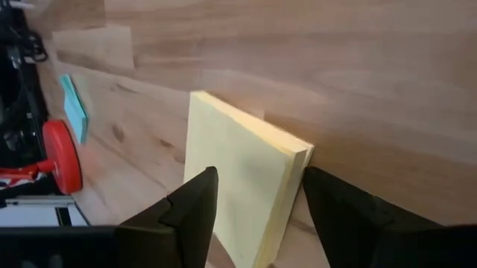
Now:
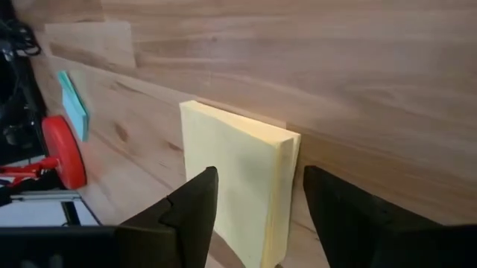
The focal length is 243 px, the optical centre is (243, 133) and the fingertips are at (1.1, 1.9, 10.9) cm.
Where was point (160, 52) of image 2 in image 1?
[156, 53]
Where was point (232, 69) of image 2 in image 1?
[221, 66]
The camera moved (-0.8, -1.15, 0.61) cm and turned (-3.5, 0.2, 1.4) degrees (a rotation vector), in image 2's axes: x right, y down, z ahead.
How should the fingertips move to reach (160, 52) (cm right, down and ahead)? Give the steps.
In image 1: (156, 53)
Lens distortion: small
Without the rotation = (156, 53) rotated by (3.5, -0.2, -1.4) degrees = (151, 38)
Disparity in y = 38 - 52 = -14 px
Pixels from centre = 38 - 133 = -95 px
Depth = (focal length * move down - pixels from centre * move ahead) / disparity = (243 * (-1.15) - (-95) * 0.61) / (-14) = (-279.45 - (-57.95)) / (-14) = -221.5 / (-14) = 15.8 cm
Right of the camera = (x - centre x) * depth / focal length = (160 - 243) * 15.8 / 243 = -5.4 cm
Down from the camera = (y - centre y) * depth / focal length = (52 - 133) * 15.8 / 243 = -5.3 cm
From the fingertips = (right, down, depth) - fingertips = (-5.4, -5.3, 15.8) - (1.1, 1.9, 10.9) = (-6.5, -7.2, 4.9) cm
Is that point where the fingertips would close? no
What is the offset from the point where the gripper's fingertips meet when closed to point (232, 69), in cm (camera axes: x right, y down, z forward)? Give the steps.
In image 1: (221, 66)
Lens distortion: small
Without the rotation = (221, 66) rotated by (3.5, -0.2, -1.4) degrees = (218, 50)
Disparity in y = 50 - 69 = -19 px
Pixels from centre = 50 - 133 = -83 px
Depth = (focal length * move down - pixels from centre * move ahead) / disparity = (243 * (-1.15) - (-83) * 0.61) / (-19) = (-279.45 - (-50.63)) / (-19) = -228.82 / (-19) = 12.0 cm
Right of the camera = (x - centre x) * depth / focal length = (232 - 243) * 12.0 / 243 = -0.5 cm
Down from the camera = (y - centre y) * depth / focal length = (69 - 133) * 12.0 / 243 = -3.2 cm
From the fingertips = (right, down, depth) - fingertips = (-0.5, -3.2, 12.0) - (1.1, 1.9, 10.9) = (-1.6, -5.1, 1.1) cm
Is that point where the fingertips would close? no
